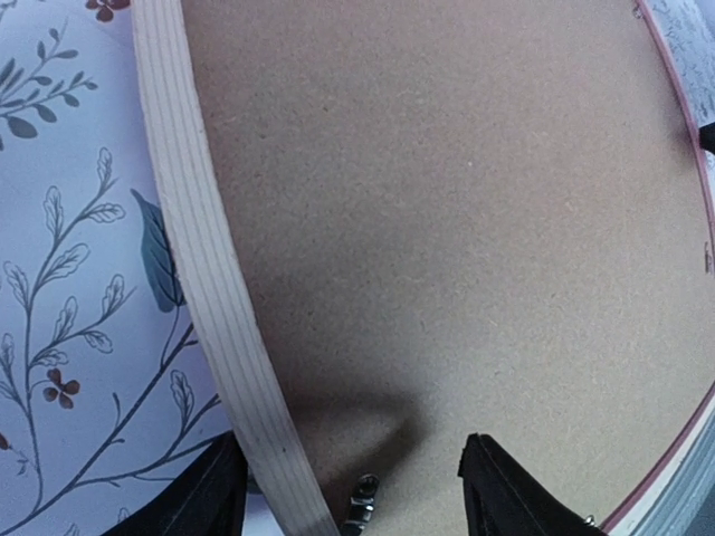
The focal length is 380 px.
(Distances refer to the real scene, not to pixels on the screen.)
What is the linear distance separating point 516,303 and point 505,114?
0.071m

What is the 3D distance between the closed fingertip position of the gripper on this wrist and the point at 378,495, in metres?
0.028

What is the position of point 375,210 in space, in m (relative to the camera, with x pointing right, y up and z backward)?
(0.006, 0.016, -0.112)

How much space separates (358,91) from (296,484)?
0.117 meters

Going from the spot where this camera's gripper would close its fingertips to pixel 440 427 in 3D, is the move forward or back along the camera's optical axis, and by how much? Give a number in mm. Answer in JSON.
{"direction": "forward", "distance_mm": 22}

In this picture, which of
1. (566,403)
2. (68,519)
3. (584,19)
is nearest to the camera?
(68,519)

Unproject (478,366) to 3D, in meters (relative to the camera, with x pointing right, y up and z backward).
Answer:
(0.042, -0.035, -0.121)

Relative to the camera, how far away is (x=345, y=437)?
0.106 m

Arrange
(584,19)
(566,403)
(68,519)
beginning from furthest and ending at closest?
(584,19)
(566,403)
(68,519)

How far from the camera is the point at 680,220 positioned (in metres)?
0.176

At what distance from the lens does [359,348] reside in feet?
0.356

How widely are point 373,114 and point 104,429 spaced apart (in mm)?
126

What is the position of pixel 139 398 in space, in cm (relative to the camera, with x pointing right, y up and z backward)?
(-6.1, -3.8, -9.1)

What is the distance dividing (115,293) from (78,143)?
4.6 centimetres

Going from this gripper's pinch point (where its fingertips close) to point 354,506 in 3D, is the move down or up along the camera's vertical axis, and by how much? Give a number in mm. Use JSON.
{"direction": "down", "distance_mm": 26}

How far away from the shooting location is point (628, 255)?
5.97 inches

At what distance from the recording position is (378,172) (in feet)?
0.371

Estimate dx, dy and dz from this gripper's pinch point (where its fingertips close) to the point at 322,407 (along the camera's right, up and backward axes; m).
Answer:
(-0.009, 0.010, -0.011)

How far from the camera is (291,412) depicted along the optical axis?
101 mm

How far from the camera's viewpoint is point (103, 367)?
8.8cm

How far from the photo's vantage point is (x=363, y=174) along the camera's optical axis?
0.111 metres

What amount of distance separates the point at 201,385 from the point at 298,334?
0.104 feet

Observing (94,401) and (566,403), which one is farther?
(566,403)

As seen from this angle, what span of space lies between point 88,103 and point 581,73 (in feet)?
0.677

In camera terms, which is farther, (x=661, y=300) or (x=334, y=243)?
(x=661, y=300)

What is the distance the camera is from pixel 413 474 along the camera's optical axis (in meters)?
0.112

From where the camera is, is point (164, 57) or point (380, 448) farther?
point (380, 448)
